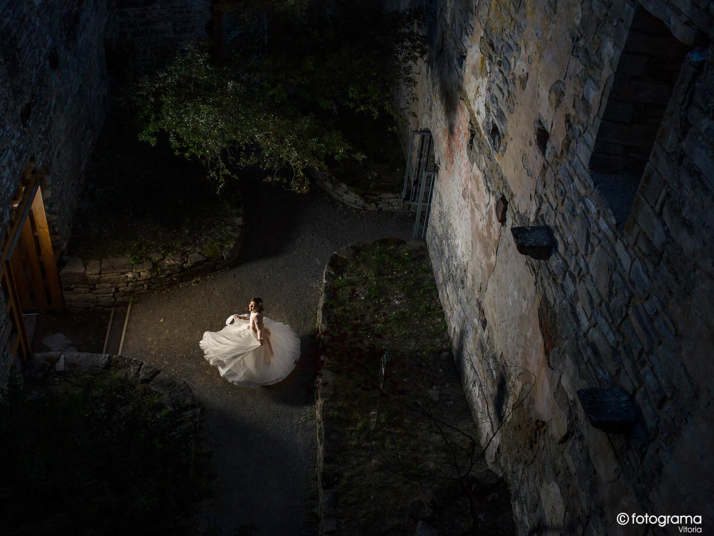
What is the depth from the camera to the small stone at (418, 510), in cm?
539.5
